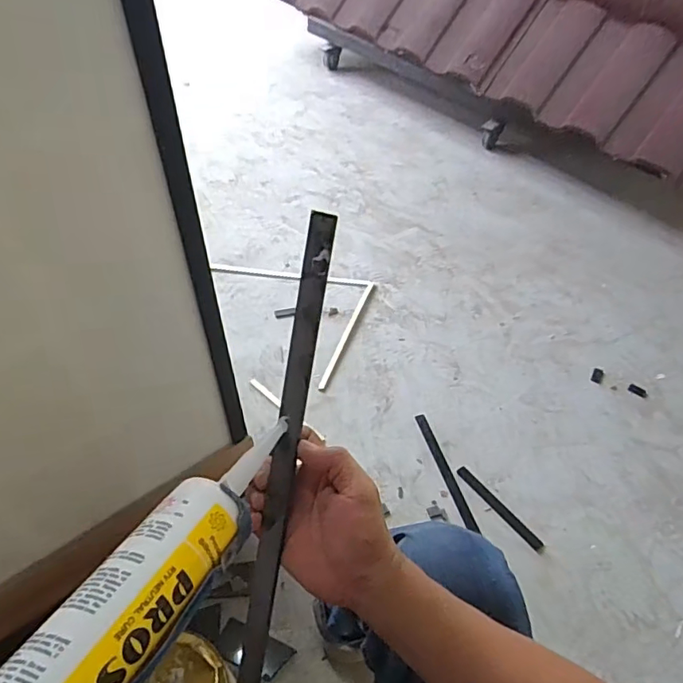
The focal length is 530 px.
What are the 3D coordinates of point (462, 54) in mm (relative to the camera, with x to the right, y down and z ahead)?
(404, -926, 1858)

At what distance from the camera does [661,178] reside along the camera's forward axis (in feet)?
4.688

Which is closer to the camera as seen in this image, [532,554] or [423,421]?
[532,554]

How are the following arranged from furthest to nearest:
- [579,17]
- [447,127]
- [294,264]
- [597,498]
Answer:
[447,127], [579,17], [294,264], [597,498]

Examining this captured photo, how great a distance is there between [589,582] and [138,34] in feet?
3.247

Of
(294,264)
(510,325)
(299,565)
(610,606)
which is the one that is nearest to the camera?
(299,565)

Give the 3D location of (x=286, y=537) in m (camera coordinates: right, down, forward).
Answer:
(-0.043, 0.157, 0.412)

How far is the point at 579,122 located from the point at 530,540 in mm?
1254

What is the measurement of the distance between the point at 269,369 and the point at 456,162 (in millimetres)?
1090

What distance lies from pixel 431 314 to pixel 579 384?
396 millimetres

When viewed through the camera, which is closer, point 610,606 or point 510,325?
point 610,606

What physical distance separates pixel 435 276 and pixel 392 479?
636mm

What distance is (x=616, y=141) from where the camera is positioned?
1.556 m

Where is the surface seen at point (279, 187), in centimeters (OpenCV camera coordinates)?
(-18.6, -46.8, 175.2)

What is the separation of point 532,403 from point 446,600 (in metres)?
0.880

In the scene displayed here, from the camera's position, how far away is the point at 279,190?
174.1 cm

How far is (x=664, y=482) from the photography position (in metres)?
1.032

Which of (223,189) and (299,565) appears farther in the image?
(223,189)

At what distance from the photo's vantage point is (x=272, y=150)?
6.203ft

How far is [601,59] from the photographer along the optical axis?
5.196 feet

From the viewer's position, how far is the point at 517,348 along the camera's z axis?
127.1cm

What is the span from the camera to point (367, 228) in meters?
1.622

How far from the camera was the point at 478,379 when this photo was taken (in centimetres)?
122.3
